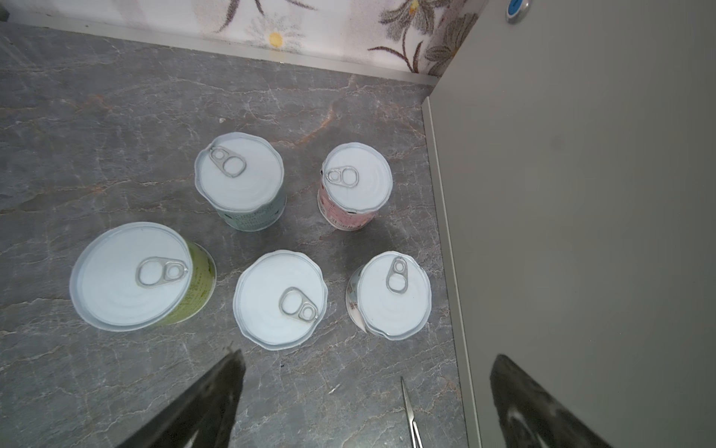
What is the forward (approach-axis) distance from the jaw tips to the pink can?
Answer:
18.9 centimetres ahead.
What translation, sideways and vertical only, points the jaws at the pink can?
Answer:
That's 0.7 centimetres to the left and 1.1 centimetres up.
